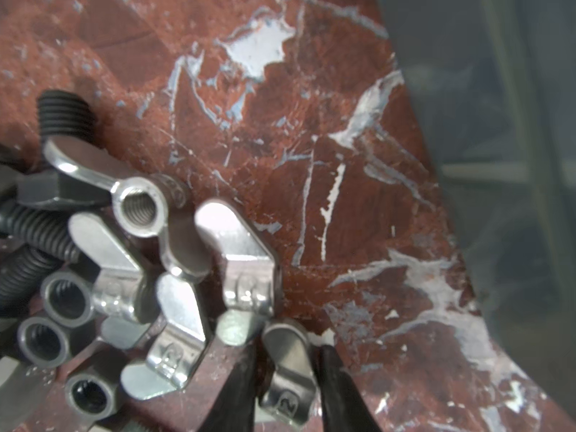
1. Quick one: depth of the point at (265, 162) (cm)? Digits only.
8.5
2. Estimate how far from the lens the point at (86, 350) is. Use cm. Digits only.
10.5
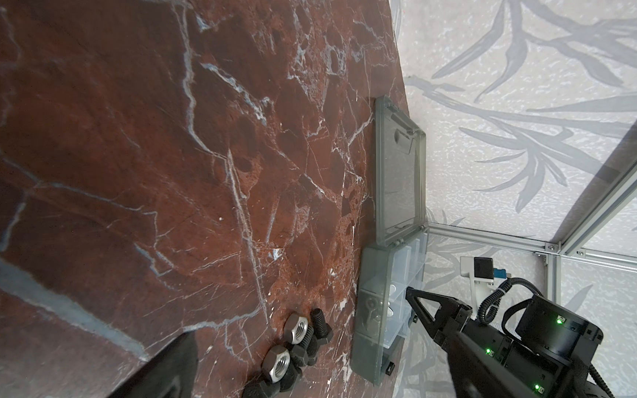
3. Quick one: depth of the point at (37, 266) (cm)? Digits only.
9.9
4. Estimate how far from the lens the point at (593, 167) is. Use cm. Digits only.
49.3
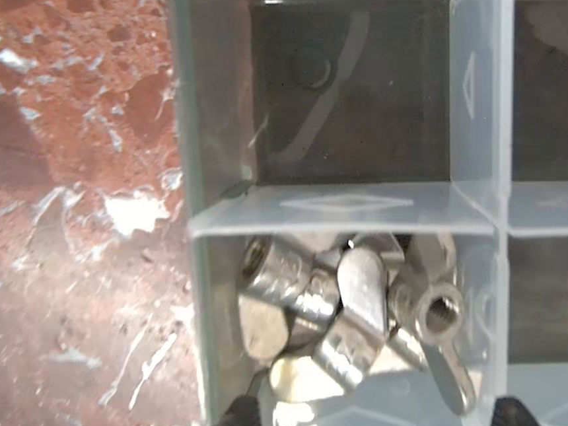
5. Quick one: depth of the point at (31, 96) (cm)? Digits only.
16.9
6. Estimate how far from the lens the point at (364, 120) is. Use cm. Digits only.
14.9
